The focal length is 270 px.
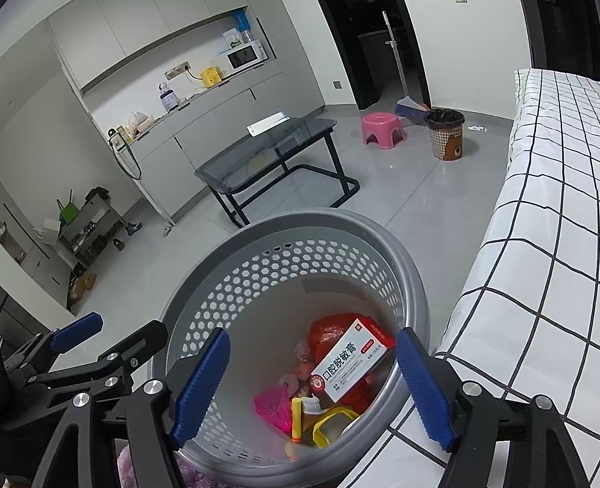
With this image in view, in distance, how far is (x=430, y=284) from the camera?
963mm

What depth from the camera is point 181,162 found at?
206.6cm

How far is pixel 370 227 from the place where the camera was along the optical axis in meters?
0.228

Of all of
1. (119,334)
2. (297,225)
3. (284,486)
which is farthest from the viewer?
(119,334)

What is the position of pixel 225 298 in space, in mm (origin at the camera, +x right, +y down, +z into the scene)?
(-94, 67, 329)

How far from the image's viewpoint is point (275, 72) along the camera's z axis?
2283 mm

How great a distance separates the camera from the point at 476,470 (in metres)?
0.035

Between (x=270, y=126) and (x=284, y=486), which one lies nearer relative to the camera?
(x=284, y=486)

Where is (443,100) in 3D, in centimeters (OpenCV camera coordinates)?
(117.2, -124.1, 182.5)

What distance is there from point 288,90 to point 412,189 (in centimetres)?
181.0

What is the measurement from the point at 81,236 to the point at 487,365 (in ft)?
12.350

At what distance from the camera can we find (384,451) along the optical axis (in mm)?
94

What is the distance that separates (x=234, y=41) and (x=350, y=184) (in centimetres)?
196.1

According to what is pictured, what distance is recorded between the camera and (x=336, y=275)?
32.5 centimetres

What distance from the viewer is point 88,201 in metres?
2.609

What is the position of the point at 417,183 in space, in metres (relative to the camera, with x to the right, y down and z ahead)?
(0.650, -0.353, 1.402)

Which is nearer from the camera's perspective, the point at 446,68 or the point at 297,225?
the point at 297,225

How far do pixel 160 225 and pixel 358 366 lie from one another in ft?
8.221

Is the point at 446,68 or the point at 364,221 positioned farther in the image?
the point at 446,68

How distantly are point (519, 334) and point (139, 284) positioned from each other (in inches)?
86.09

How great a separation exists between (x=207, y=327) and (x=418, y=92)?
252.4 cm

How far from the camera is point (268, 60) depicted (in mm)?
2192

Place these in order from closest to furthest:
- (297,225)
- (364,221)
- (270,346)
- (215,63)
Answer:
(364,221)
(297,225)
(270,346)
(215,63)
